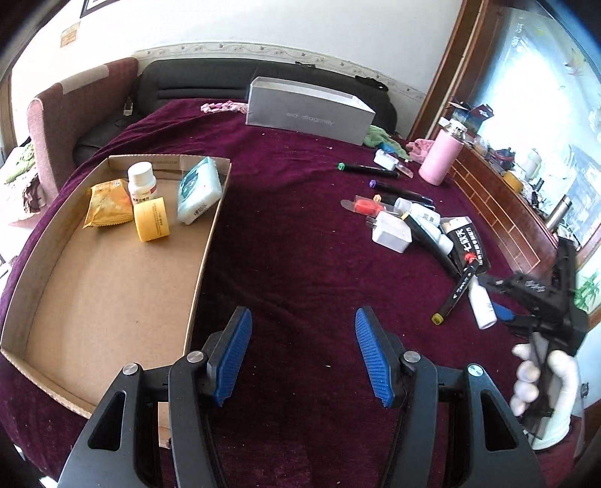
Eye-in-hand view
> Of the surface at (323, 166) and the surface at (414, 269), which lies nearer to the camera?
the surface at (414, 269)
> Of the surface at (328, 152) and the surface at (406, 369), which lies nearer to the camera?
the surface at (406, 369)
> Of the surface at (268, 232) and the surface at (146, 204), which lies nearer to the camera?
the surface at (146, 204)
